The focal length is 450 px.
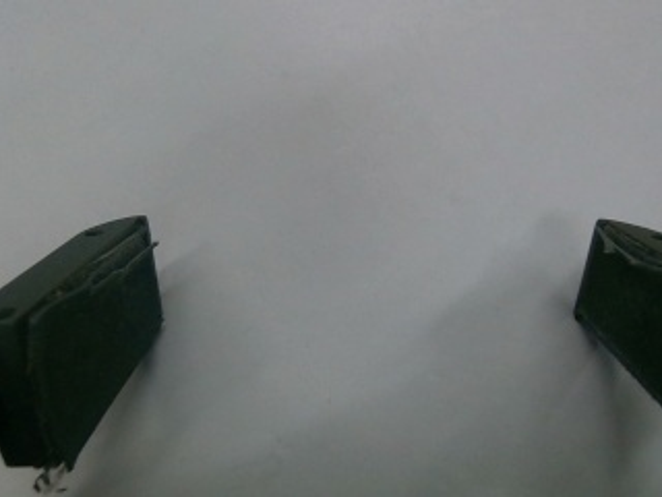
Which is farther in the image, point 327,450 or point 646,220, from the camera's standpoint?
point 646,220

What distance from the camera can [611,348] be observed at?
79 mm

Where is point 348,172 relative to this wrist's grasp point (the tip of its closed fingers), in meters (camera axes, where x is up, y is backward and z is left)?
(0.021, -0.001, 0.008)

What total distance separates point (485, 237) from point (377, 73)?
0.056 meters

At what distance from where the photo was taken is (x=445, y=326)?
9.7cm

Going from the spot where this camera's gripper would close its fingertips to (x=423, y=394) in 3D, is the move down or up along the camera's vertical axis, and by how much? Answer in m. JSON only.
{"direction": "down", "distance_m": 0.028}

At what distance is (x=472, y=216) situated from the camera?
0.108 metres

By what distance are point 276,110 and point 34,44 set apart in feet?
0.243

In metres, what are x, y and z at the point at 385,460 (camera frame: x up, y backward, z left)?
(-0.041, -0.086, -0.011)

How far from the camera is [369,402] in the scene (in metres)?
0.090

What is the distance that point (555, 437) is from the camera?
0.088 metres

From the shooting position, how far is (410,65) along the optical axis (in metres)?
0.128

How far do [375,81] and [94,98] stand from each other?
77 mm

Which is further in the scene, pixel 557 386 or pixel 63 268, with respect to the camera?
pixel 557 386

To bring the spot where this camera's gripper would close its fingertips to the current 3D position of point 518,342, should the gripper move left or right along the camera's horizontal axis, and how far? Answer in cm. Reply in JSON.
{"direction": "right", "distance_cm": 2.8}

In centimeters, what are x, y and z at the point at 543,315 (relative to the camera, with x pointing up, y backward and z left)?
(-1.5, -9.8, -4.7)

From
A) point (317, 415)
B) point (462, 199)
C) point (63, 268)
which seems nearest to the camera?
point (63, 268)

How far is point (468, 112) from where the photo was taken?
0.121 metres

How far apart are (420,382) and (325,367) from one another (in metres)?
0.020

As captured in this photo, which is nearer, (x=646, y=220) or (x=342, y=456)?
(x=342, y=456)

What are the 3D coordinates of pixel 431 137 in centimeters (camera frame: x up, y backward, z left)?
(2.9, -11.7, -2.6)

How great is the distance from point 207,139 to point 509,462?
0.101m

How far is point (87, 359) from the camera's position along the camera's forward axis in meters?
0.067

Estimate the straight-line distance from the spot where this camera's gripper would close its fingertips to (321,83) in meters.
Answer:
0.051

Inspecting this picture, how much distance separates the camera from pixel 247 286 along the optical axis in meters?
0.100

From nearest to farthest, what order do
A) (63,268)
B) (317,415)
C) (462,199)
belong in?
(63,268) → (317,415) → (462,199)

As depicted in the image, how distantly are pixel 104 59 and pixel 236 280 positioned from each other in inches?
3.12
